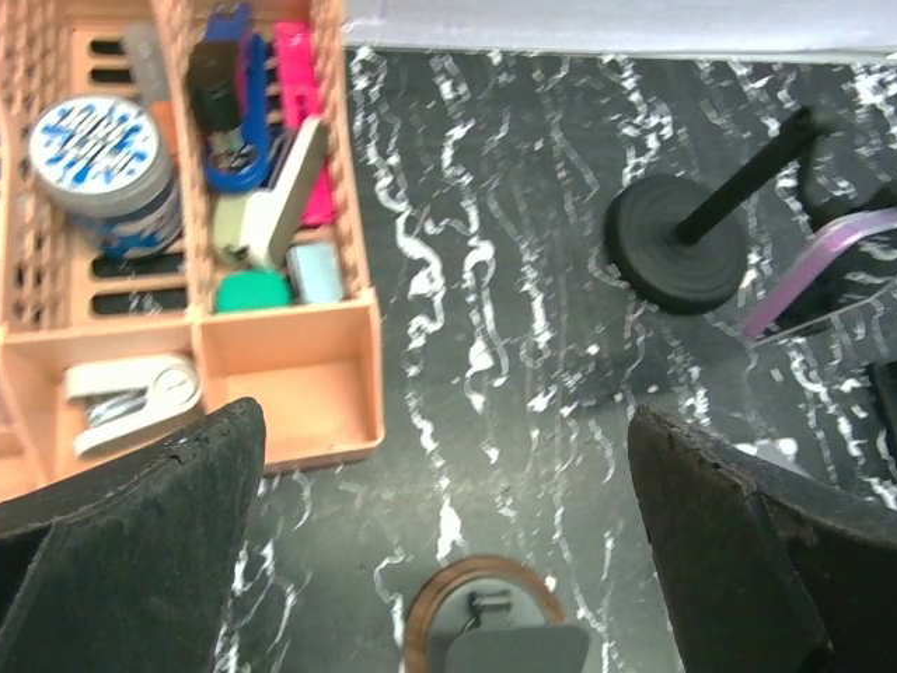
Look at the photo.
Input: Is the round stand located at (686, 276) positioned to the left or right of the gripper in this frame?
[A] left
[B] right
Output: B
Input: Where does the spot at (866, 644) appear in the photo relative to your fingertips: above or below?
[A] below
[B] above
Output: A
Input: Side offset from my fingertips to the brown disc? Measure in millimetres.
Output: 19 mm right
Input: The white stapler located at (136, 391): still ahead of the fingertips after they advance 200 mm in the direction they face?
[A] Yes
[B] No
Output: B
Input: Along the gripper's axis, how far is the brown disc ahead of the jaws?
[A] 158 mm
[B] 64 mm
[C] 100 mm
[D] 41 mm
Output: D
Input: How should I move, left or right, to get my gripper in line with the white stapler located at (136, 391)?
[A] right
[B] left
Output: B
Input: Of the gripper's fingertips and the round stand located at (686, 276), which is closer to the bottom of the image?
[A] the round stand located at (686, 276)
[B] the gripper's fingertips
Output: B
